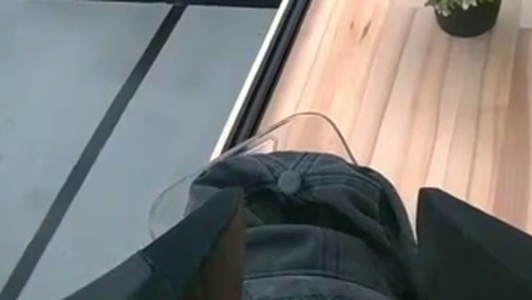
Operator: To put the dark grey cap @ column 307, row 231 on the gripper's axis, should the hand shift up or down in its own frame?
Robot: down
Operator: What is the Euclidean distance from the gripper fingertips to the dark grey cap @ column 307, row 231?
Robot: around 22.6 cm
